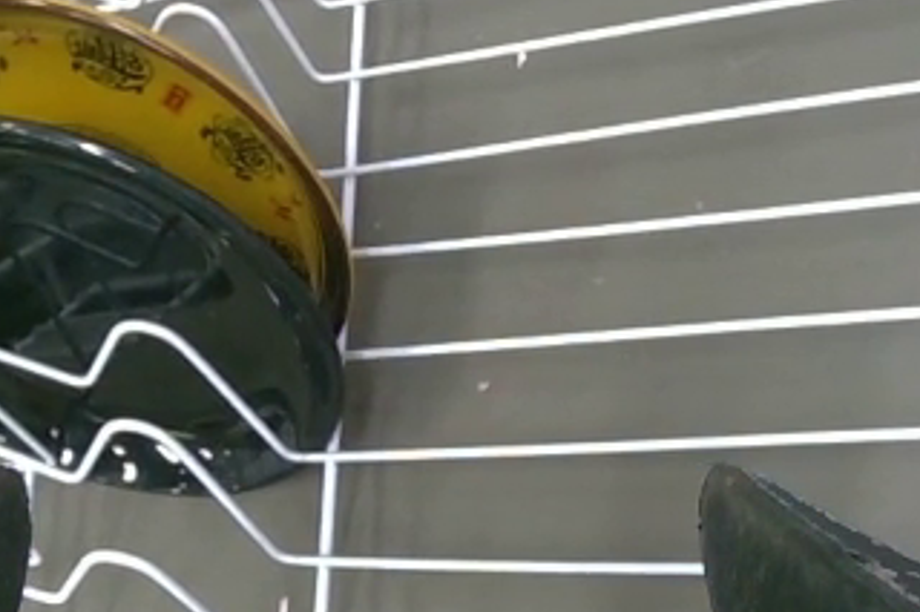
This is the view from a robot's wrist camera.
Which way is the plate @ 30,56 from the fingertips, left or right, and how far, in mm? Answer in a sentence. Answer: I need to move sideways to line up with the plate @ 30,56, and the move is 87 mm left.
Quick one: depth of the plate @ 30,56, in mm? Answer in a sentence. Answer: From where the picture was taken, the plate @ 30,56 is about 285 mm away.
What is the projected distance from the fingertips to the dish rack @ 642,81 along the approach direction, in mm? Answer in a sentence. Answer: The forward distance from the fingertips along the gripper's pointing direction to the dish rack is 191 mm.
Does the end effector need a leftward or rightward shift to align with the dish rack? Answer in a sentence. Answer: The dish rack is positioned to the gripper's right.
